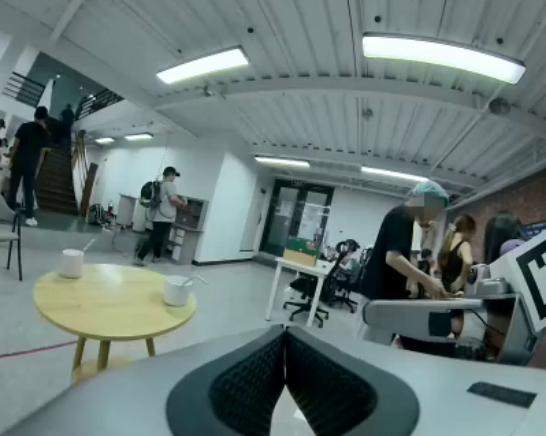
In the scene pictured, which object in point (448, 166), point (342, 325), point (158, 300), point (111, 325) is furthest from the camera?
point (448, 166)

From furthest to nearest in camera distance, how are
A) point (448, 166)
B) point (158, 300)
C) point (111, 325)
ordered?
point (448, 166)
point (158, 300)
point (111, 325)

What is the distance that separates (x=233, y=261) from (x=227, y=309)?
271.8cm

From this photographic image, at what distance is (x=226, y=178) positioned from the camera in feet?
14.545

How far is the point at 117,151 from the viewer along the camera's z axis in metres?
5.891

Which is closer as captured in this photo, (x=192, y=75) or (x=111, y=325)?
(x=111, y=325)

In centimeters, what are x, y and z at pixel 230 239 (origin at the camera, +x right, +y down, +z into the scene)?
(-101.5, 51.8, 486.0)

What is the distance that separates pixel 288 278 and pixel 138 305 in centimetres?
416.7

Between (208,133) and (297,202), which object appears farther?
(297,202)

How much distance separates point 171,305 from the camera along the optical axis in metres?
0.683

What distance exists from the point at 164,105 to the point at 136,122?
2145 mm

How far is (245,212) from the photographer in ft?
17.144

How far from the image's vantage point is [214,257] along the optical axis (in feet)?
14.505

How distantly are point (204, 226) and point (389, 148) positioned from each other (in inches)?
151.92

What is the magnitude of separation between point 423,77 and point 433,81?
0.394 ft

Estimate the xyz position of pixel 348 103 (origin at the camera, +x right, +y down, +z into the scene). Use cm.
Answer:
(102.6, -161.0, 258.0)

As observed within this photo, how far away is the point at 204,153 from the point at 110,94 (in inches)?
140.47

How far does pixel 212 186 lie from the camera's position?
13.821 feet

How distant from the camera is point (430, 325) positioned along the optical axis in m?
0.133

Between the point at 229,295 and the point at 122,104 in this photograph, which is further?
the point at 122,104

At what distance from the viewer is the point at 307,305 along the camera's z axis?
2.756 meters

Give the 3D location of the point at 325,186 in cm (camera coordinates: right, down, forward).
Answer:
(134.4, -82.8, 524.1)

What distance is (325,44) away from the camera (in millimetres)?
1734
